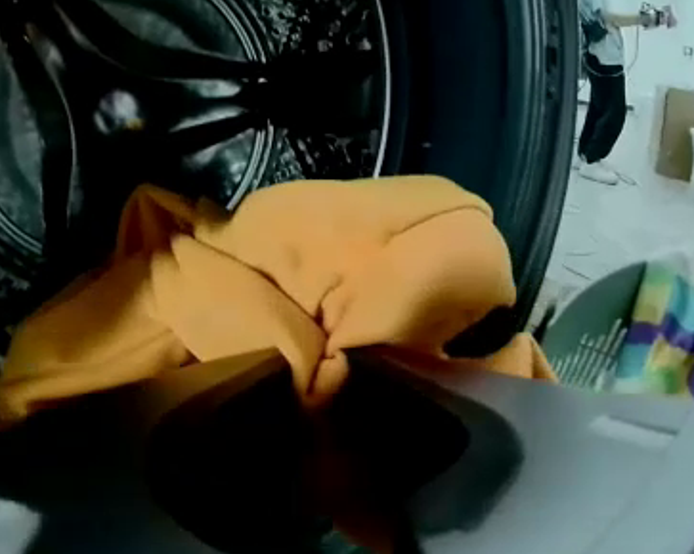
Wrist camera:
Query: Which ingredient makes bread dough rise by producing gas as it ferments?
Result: Yeast
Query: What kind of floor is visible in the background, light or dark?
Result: A light floor
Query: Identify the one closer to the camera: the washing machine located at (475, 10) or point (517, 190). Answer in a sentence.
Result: It's the washing machine located at (475, 10).
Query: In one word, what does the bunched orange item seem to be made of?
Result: Fabric
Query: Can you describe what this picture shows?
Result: A gripper's dark jaws are at a bunched orange cloth in front of a washing machine drum, with a basket holding colourful fabric and a standing person in the background.
